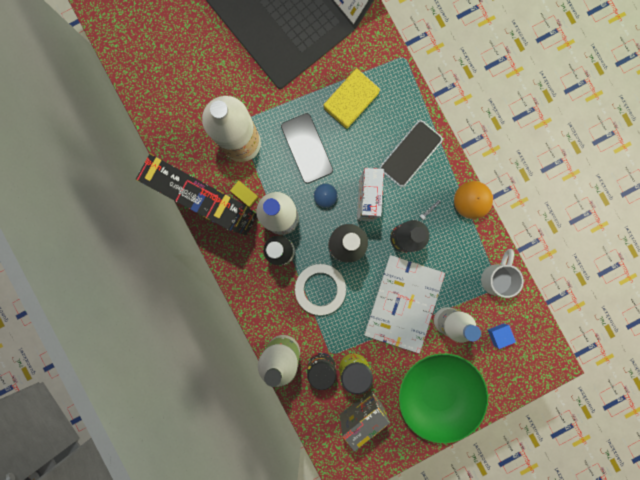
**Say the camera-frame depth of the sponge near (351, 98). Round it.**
1.4 m

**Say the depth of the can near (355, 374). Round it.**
1.3 m

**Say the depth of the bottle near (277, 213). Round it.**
1.1 m

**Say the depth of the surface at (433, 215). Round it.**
1.4 m

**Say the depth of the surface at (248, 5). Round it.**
1.4 m

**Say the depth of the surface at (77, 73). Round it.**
1.7 m

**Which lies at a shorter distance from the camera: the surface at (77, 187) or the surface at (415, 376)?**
the surface at (77, 187)

